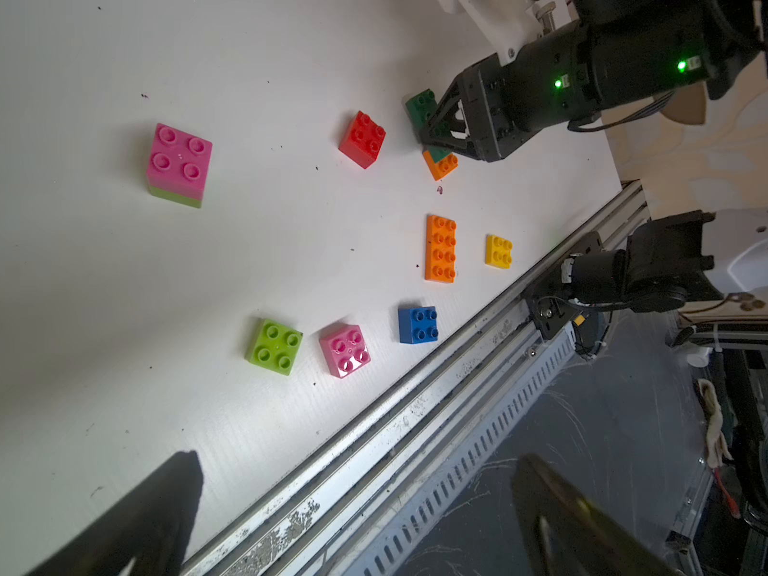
What two moves in the plane at right angles to the fingers would put the TCP in line with the pink brick located at (180, 154)?
Left 10.7 cm; up 6.7 cm

Should the TCP slide left or right to align with the small orange brick located at (439, 231)?
Right

Report the distance the pink brick located at (180, 154) lies ahead of the fingertips along the gripper's heading.
Roughly 14.9 cm

